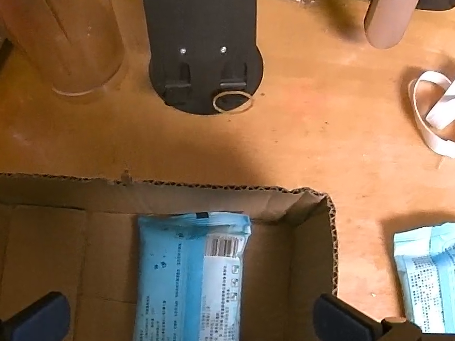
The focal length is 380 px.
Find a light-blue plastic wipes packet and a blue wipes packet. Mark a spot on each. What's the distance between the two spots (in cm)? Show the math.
Light-blue plastic wipes packet: at (434, 258), depth ≈ 24.0 cm
Blue wipes packet: at (187, 319), depth ≈ 22.6 cm
Offset across the image ≈ 18.4 cm
Depth offset = 24.0 - 22.6 = 1.4 cm
Total distance = √(offset across the image² + depth offset²) = √(18.4² + 1.4²) = 18.5 cm
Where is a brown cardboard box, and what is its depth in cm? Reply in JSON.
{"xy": [18, 237], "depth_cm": 26.9}
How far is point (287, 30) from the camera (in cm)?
30.3
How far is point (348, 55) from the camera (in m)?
0.294
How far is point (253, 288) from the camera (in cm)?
25.1
